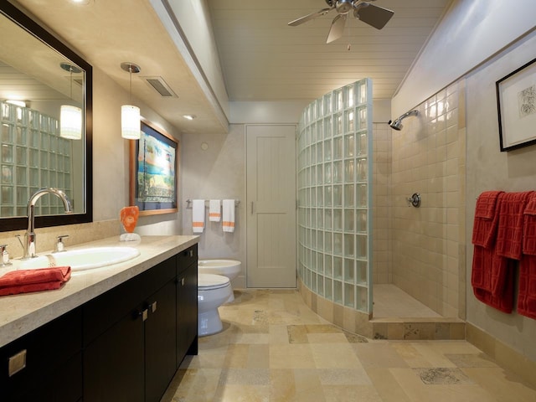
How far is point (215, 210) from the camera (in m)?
3.236
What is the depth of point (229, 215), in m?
3.223
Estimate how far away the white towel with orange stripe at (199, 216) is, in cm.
323.2
